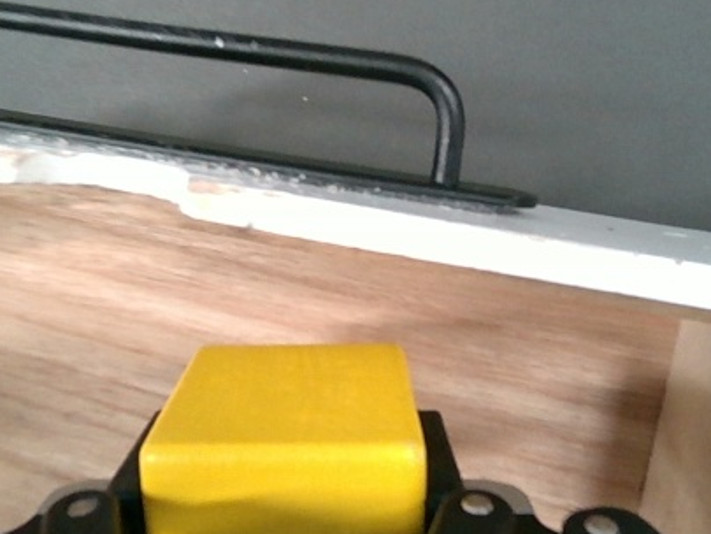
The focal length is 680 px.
the block @ 285,494 distance from lens - 0.114 meters
estimated depth of the surface at 631,336 - 0.205 meters
the handle @ 183,41 z distance from camera - 0.177 meters
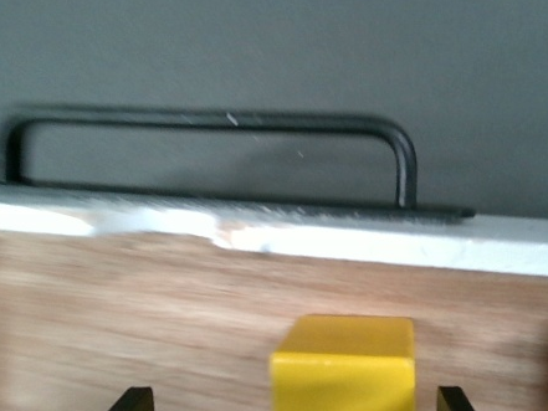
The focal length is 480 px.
the block @ 343,404 distance from lens - 0.152 meters
estimated depth of the surface at 37,133 - 0.354 meters
the surface at 292,142 z distance from camera - 0.313 meters
